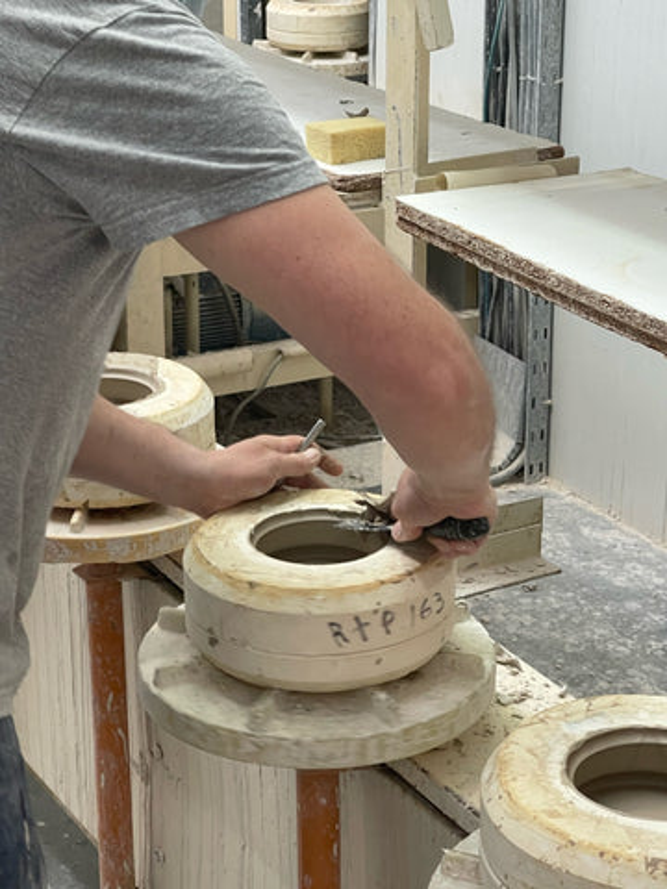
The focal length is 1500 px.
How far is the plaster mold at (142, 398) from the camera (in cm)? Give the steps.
Edges: (56, 508), (207, 384)
Real size ≈ 27.8 cm
Size in pixels = sqrt((207 - 56)^2 + (508 - 384)^2) = 195 px
Depth = focal length * real size / size in pixels = 1500 * 27.8 / 195 = 213.8 cm
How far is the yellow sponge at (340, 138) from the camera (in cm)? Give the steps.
Edges: (306, 145), (385, 135)
Real size ≈ 14.1 cm
Size in pixels = sqrt((385 - 306)^2 + (145 - 135)^2) = 80 px
Depth = focal length * real size / size in pixels = 1500 * 14.1 / 80 = 264.4 cm
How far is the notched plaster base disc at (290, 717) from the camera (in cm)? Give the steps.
Edges: (138, 684), (496, 686)
Real size ≈ 35.3 cm
Size in pixels = sqrt((496 - 138)^2 + (686 - 684)^2) = 358 px
Depth = focal length * real size / size in pixels = 1500 * 35.3 / 358 = 147.9 cm
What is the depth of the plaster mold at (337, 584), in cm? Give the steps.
Edges: (184, 589), (455, 589)
Real size ≈ 26.5 cm
Size in pixels = 455 - 184 = 271 px
Depth = focal length * real size / size in pixels = 1500 * 26.5 / 271 = 146.7 cm
